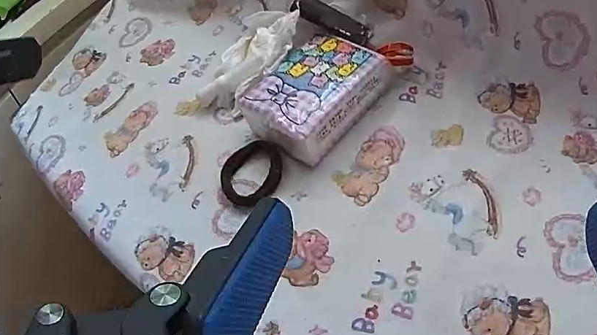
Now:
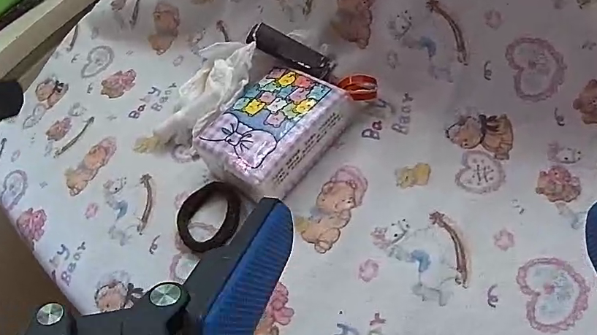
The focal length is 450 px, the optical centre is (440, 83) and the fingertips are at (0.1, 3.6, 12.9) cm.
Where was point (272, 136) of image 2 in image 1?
[316, 96]
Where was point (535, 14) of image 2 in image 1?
out of view
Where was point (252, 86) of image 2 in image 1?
[295, 51]
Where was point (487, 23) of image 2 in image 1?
out of view
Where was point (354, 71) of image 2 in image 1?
[392, 39]
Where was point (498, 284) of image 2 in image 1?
[526, 236]
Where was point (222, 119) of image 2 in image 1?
[267, 81]
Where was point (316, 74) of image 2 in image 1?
[356, 40]
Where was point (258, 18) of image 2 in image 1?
out of view
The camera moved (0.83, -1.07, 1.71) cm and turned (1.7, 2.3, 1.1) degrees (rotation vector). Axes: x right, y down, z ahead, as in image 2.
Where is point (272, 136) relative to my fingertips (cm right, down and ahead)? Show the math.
Same point in image 1: (316, 96)
Lens distortion: too large to triangulate
Depth by eye ≈ 20.3 cm
Right of the camera ≈ -8.0 cm
Down from the camera ≈ 2.5 cm
From the fingertips = (right, down, depth) − fingertips = (-8.0, 2.5, 20.3) − (0.1, 3.6, 12.9) = (-8.1, -1.1, 7.4) cm
Would the fingertips close on that exact spot? no
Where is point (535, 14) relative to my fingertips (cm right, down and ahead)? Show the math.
Same point in image 1: out of view, so can't triangulate
Depth by eye ≈ 22.8 cm
Right of the camera = (x − centre x) × depth / focal length = (535 − 440) × 22.8 / 450 = 4.8 cm
Down from the camera = (y − centre y) × depth / focal length = (14 − 83) × 22.8 / 450 = -3.5 cm
From the fingertips = (right, down, depth) − fingertips = (4.8, -3.5, 22.8) − (0.1, 3.6, 12.9) = (4.7, -7.1, 9.9) cm
Would the fingertips close on that exact spot? no
